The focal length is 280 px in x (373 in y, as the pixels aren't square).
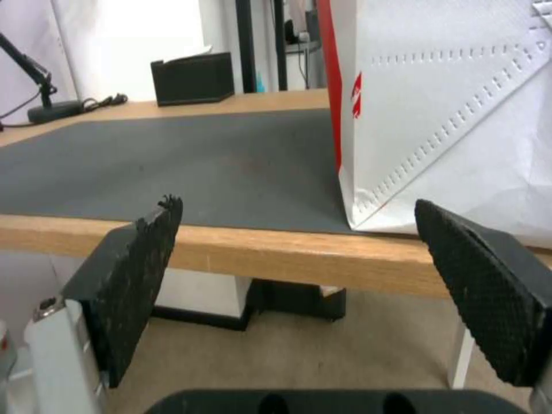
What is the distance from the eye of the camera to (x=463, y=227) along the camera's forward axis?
9.7 cm

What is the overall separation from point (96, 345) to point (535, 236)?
0.256m

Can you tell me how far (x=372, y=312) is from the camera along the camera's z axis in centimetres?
122.3

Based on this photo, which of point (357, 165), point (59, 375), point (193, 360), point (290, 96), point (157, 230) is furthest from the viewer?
point (193, 360)

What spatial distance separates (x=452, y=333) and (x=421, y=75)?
1.179 meters

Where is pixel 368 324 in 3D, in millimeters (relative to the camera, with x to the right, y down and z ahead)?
(386, 376, 1179)

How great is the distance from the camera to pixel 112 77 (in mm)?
990

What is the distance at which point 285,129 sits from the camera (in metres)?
0.493

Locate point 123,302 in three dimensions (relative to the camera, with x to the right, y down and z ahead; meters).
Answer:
(-0.048, 0.023, 0.087)

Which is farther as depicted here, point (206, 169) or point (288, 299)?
point (288, 299)

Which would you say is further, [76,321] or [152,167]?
[152,167]

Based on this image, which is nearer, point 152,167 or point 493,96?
point 493,96

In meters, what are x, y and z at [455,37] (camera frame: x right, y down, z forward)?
(0.112, -0.079, 0.175)

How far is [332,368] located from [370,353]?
0.154 m

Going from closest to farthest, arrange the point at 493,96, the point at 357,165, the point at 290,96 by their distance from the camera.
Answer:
the point at 493,96
the point at 357,165
the point at 290,96

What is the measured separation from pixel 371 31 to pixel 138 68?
973 mm

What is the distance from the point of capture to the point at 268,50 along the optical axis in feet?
4.873

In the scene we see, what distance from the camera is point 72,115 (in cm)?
86.2

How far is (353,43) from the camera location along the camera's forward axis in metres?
0.199

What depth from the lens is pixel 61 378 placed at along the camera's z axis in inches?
2.46

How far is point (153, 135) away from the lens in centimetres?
55.2

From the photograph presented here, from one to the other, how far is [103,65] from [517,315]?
120.4cm

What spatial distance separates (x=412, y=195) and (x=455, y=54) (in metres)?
0.075
